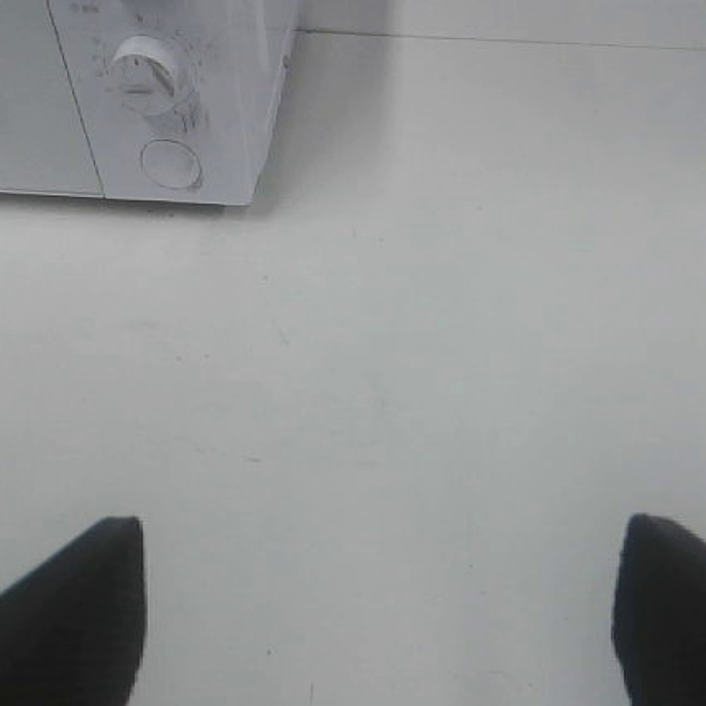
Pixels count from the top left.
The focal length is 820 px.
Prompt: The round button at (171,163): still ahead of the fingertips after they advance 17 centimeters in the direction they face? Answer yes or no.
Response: Yes.

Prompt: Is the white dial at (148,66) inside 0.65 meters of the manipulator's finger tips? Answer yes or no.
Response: Yes.

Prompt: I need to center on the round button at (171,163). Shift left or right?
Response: left

